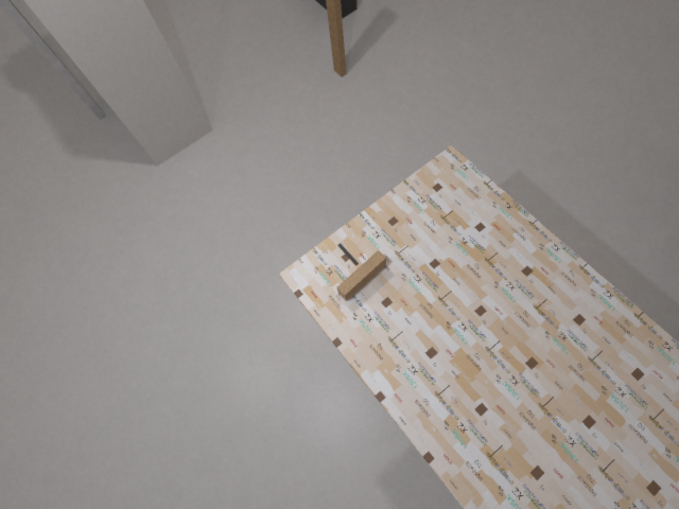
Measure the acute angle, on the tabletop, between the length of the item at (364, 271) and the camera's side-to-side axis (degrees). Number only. 42
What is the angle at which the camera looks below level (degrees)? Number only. 67
